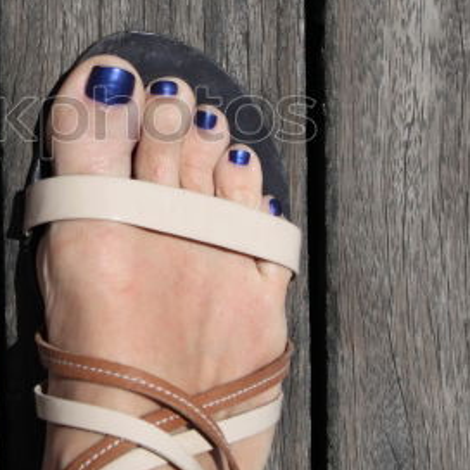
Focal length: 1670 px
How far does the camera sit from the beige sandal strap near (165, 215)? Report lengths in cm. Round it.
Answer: 61 cm.
